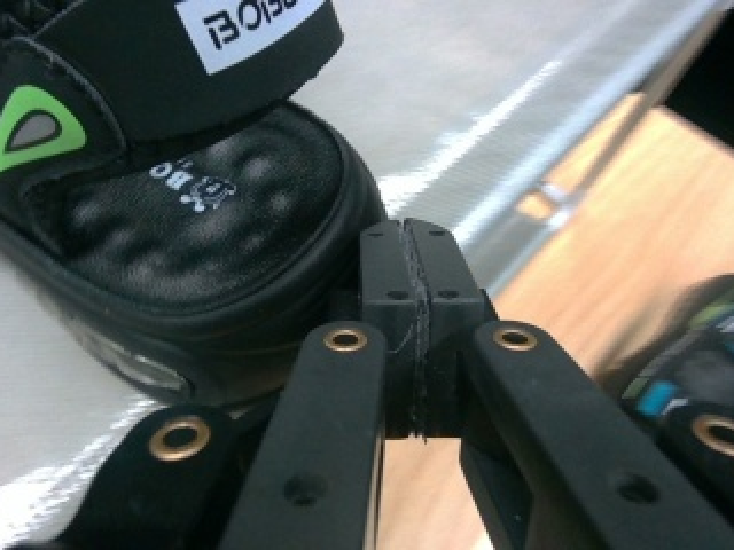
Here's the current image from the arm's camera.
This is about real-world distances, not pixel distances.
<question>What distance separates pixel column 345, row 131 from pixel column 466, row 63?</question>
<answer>Approximately 5.1 centimeters.</answer>
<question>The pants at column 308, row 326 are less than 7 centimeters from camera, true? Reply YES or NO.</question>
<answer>No pants in view, so I can't say.</answer>
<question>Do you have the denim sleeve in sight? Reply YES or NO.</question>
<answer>NO.</answer>
